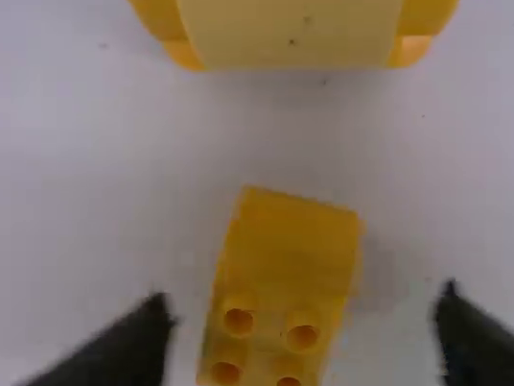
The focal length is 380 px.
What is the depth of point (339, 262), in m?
0.09
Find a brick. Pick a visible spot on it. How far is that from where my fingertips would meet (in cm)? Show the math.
Where the fingertips would meet: at (296, 313), depth ≈ 9.5 cm
Brick: at (287, 270), depth ≈ 8.7 cm
Ahead = object depth − fingertip depth = 8.7 − 9.5 = -0.8 cm
Right of the fingertips ≈ -0.2 cm
Down from the fingertips ≈ -1.3 cm
Distance = √(ahead² + right² + down²) = √((-0.8)² + (-0.2)² + (-1.3)²) = 1.5 cm
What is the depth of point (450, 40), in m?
0.09
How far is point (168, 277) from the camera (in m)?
0.11
